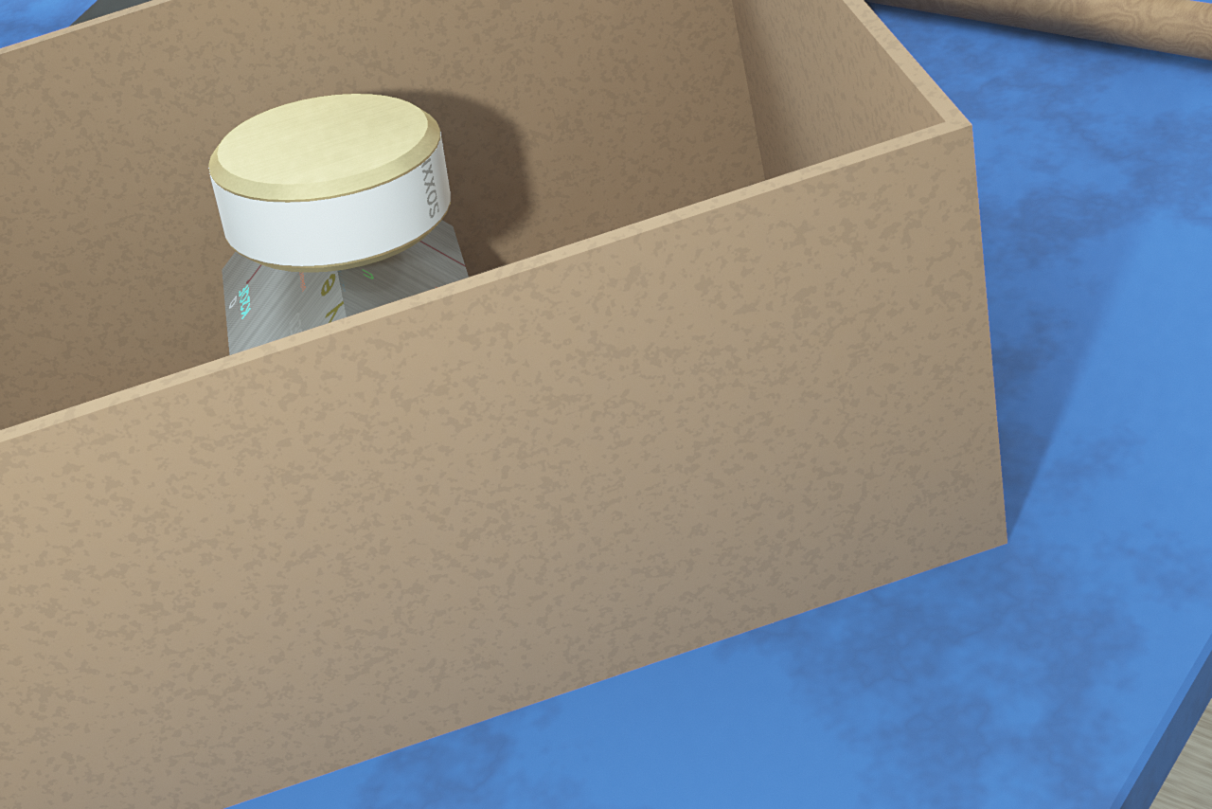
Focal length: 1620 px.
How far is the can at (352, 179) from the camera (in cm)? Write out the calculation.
Actual size: about 8.2 cm
Edge pixels: (217, 204), (444, 162)
Size in the image = sqrt((444 - 217)^2 + (204 - 162)^2) = 231 px
Depth = focal length * actual size / size in the image = 1620 * 8.2 / 231 = 57.5 cm
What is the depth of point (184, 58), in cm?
65.2
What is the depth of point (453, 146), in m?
0.70
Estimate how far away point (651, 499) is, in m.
0.51
